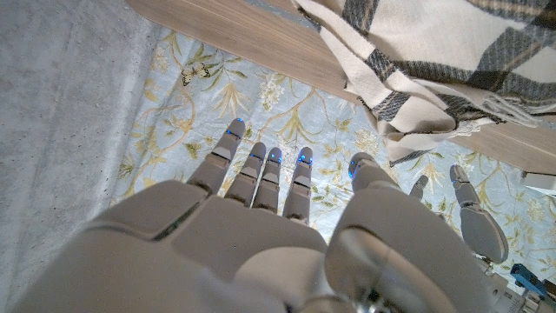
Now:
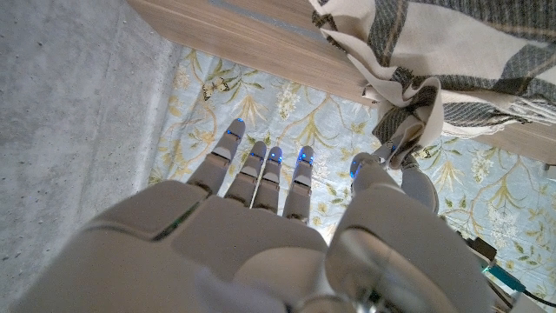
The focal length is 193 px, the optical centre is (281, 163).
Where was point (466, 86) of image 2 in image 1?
[442, 76]
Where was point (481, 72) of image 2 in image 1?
[458, 61]
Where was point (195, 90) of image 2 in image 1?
[173, 75]
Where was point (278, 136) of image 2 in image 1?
[260, 128]
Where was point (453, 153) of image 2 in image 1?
[436, 156]
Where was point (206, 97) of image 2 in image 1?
[185, 83]
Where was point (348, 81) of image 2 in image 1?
[332, 74]
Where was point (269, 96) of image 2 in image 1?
[252, 85]
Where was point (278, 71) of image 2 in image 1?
[261, 60]
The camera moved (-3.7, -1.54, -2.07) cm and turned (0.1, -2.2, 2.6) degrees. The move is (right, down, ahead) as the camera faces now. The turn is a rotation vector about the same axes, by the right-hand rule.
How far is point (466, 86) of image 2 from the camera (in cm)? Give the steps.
In image 1: (442, 76)
Lens distortion: small, but non-square pixels can throw off triangulation
Estimated depth ≈ 26.8 cm
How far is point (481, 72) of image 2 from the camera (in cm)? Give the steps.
In image 1: (458, 61)
Lens distortion: small, but non-square pixels can throw off triangulation
Estimated depth ≈ 24.2 cm
